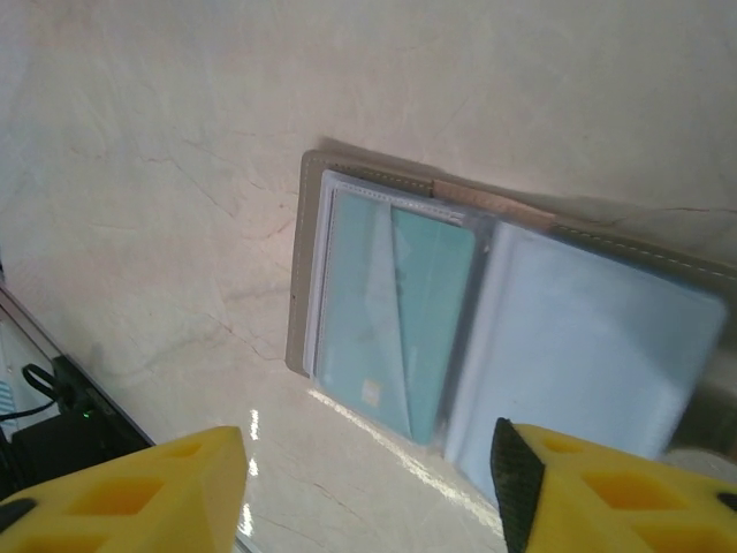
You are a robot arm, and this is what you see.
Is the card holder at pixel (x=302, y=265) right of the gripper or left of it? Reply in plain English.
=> Left, judging by the image.
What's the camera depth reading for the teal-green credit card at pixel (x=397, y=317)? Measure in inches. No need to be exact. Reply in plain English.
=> Roughly 7 in.
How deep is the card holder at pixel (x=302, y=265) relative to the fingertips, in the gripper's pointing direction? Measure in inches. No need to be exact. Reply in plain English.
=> I'd say 5 in.
